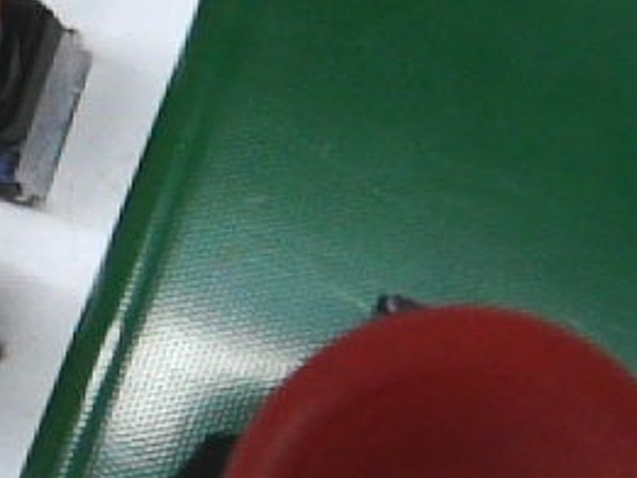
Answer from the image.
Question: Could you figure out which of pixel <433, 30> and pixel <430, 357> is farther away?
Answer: Pixel <433, 30>, it's more distant.

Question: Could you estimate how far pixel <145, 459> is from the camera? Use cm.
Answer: About 18.4 cm from the camera.

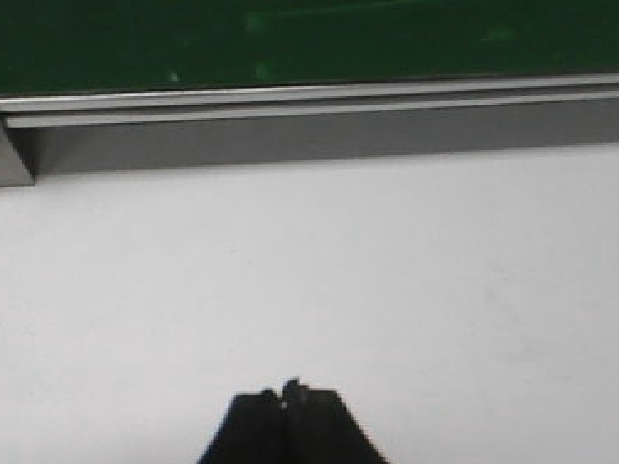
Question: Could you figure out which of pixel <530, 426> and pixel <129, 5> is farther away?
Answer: Pixel <530, 426>, it's more distant.

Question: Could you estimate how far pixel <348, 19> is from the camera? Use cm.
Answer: About 25.5 cm from the camera.

